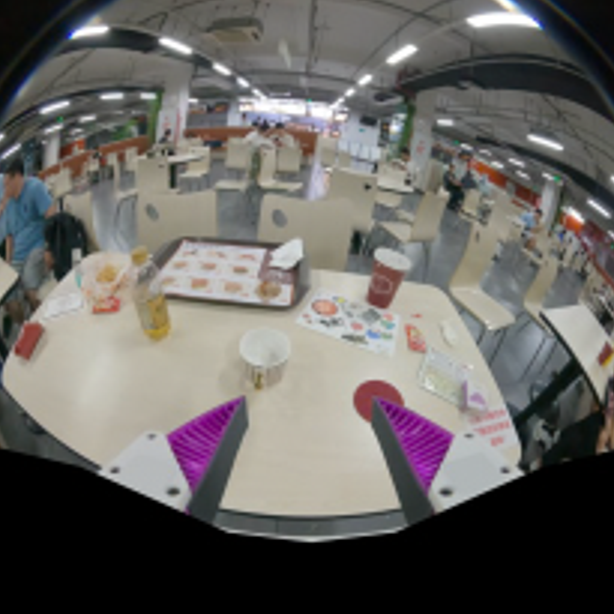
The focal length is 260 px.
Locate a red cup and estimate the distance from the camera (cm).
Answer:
[387,283], 57.4 cm

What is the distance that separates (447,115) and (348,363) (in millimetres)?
8065

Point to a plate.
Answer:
(378, 390)

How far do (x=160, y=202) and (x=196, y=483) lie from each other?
103.3 cm

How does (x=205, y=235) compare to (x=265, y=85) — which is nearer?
(x=205, y=235)

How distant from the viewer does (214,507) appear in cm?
6.9

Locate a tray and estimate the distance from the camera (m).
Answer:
(223, 268), 0.661 m

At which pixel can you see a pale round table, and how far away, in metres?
[187,375], 0.398 metres

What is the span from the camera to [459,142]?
18.442 ft

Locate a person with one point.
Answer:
[19,223]

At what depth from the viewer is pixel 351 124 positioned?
5.913m

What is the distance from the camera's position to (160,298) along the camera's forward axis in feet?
1.311

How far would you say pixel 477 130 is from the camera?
15.949ft

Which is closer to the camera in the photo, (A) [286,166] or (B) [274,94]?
(A) [286,166]

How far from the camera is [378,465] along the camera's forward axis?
31.5cm

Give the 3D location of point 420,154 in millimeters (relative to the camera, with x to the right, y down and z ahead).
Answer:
(2860, -3867, 5327)

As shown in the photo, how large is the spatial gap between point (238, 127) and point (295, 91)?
1910mm

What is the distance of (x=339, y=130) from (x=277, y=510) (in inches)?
309.53

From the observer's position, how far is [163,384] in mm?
373

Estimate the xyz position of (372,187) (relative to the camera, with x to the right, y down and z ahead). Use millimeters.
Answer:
(463, -848, 1676)

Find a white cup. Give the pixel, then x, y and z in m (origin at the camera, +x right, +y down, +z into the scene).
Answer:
(265,354), at (-0.071, 0.081, 0.434)

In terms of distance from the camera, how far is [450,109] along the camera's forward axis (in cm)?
458.0

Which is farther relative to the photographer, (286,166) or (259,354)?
(286,166)
